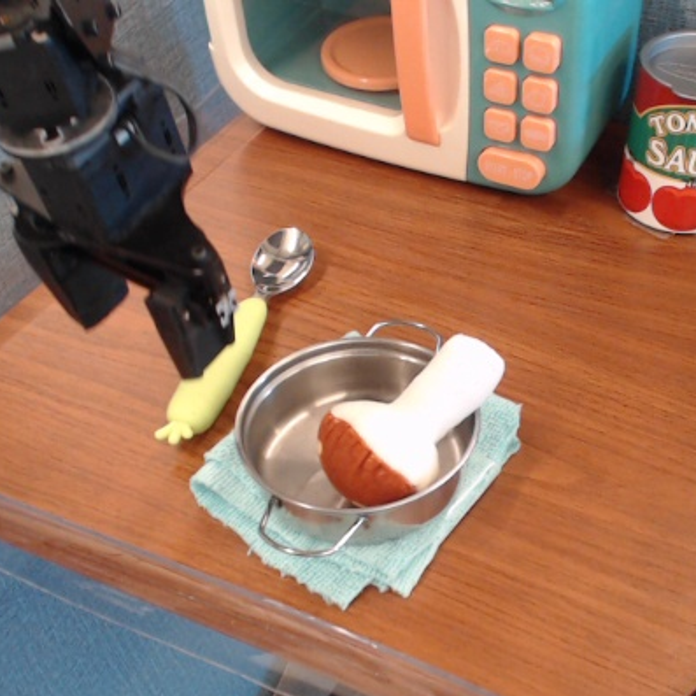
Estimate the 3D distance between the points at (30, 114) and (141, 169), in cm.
4.4
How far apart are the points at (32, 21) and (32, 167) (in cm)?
5.6
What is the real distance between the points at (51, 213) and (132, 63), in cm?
6.0
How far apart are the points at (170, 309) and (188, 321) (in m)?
0.010
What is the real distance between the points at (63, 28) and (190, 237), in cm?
7.7
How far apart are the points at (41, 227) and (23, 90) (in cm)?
8.4
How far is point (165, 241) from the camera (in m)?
0.371
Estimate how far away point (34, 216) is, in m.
0.399
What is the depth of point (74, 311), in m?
0.428
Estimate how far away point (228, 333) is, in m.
0.420
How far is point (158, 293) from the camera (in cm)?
37.7
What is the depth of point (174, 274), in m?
0.376
